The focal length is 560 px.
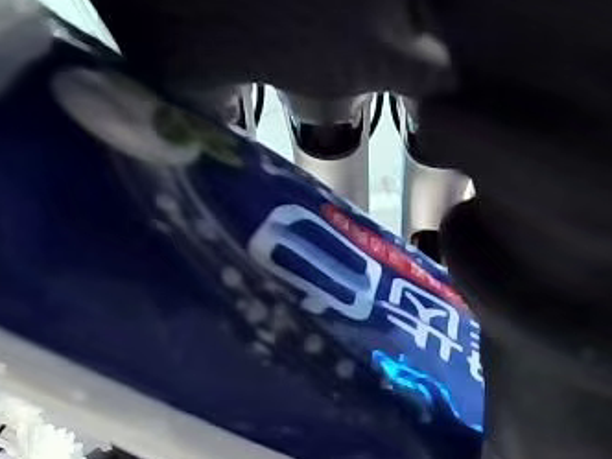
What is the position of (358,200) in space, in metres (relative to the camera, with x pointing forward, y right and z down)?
(0.160, 0.015, -0.008)

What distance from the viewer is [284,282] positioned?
0.098 metres

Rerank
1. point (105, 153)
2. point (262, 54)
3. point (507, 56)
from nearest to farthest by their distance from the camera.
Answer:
point (507, 56)
point (262, 54)
point (105, 153)

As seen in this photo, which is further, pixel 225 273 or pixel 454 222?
pixel 225 273

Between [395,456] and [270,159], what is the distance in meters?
0.063

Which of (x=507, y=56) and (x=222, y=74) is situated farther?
(x=222, y=74)

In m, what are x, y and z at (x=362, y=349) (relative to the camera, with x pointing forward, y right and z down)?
(0.095, 0.010, 0.021)

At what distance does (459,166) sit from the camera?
61 millimetres

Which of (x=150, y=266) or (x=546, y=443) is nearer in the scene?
(x=546, y=443)

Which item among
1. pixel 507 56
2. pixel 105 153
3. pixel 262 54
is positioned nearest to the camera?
pixel 507 56

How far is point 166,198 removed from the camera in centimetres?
9.7

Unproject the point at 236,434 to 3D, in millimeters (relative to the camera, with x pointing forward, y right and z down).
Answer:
(78, -10, 29)

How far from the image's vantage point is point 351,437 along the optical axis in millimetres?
83

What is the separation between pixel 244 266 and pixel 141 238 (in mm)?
16

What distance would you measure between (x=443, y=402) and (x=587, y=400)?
38 millimetres

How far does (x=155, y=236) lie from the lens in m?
0.091

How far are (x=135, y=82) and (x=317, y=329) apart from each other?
0.051m

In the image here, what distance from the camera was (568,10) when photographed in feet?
0.150

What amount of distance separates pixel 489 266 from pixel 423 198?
97 millimetres

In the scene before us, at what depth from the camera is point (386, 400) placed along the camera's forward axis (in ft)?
0.291

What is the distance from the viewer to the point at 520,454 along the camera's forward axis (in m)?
0.066

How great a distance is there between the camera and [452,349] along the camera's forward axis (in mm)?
103
